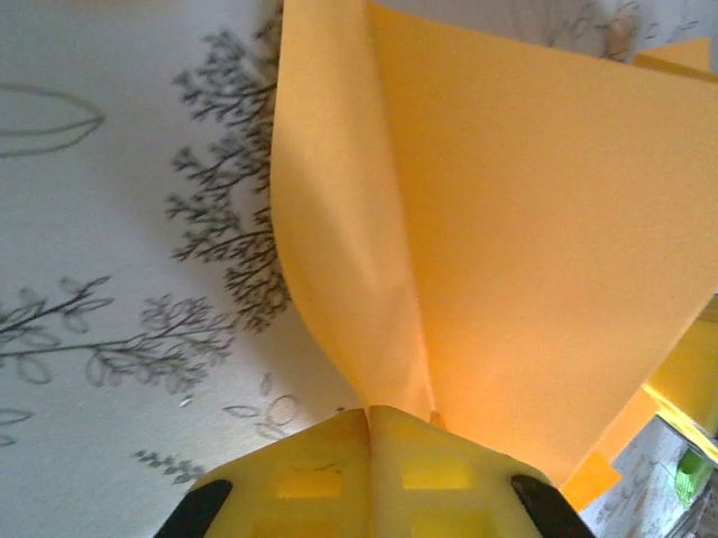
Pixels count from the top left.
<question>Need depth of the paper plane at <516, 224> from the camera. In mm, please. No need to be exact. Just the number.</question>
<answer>91</answer>
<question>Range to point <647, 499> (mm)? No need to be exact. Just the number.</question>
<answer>359</answer>
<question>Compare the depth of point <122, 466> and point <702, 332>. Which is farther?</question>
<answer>point <702, 332></answer>
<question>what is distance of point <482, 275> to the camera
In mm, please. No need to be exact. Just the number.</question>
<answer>97</answer>
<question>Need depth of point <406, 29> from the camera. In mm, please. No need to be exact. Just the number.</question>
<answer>79</answer>
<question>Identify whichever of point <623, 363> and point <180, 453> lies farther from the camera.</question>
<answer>point <623, 363></answer>
